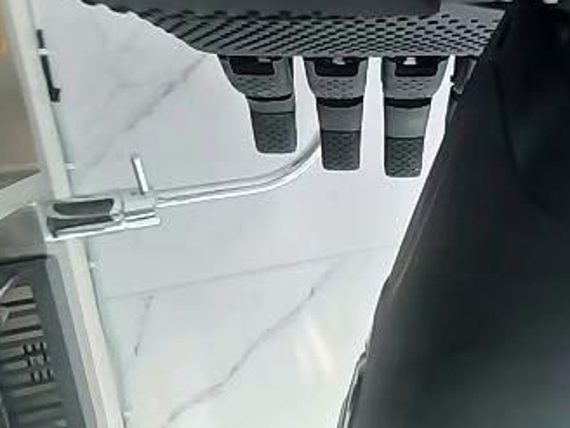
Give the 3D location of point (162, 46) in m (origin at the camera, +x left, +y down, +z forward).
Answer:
(0.146, -0.204, 0.655)

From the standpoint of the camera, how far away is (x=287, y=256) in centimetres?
75.2

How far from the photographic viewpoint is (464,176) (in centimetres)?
6.3

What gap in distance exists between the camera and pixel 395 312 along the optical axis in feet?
0.269

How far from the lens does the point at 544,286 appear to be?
0.193ft

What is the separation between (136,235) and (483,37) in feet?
2.151

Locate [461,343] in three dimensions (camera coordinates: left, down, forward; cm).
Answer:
(-2.3, 1.7, 6.9)

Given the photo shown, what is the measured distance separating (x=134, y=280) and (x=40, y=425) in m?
0.193

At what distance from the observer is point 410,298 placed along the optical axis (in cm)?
7.6

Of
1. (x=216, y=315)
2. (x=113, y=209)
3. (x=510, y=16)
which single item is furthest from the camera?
(x=216, y=315)

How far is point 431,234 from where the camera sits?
0.071m

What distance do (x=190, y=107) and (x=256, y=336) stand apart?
12.89 inches

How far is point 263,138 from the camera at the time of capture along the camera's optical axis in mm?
184

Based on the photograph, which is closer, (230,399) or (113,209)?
(113,209)

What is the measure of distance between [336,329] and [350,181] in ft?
0.725

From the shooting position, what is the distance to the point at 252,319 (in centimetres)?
76.8

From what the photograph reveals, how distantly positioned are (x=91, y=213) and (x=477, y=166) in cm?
54.6

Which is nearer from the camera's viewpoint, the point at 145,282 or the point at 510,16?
the point at 510,16

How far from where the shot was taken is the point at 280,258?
0.752m

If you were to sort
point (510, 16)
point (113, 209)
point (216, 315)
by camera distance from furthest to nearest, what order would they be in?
1. point (216, 315)
2. point (113, 209)
3. point (510, 16)

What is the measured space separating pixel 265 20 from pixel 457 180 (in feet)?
0.144

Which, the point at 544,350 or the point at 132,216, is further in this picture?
the point at 132,216

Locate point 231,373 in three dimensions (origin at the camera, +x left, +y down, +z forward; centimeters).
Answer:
(6.8, 21.7, 78.2)
